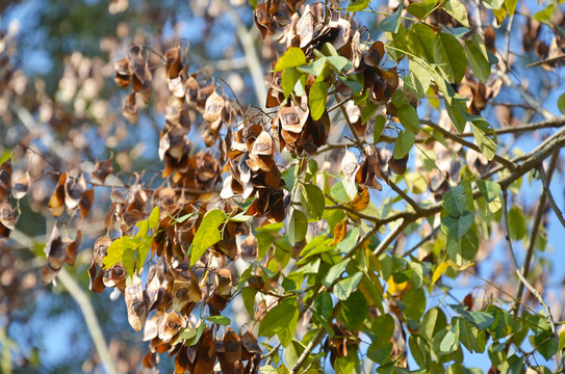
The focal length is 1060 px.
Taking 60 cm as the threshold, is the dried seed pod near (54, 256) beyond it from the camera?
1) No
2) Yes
2
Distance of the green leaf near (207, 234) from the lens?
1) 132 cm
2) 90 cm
2
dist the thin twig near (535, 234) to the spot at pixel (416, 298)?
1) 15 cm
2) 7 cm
1
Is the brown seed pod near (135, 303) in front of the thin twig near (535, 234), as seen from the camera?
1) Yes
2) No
1
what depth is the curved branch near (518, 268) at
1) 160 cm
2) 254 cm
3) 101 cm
3
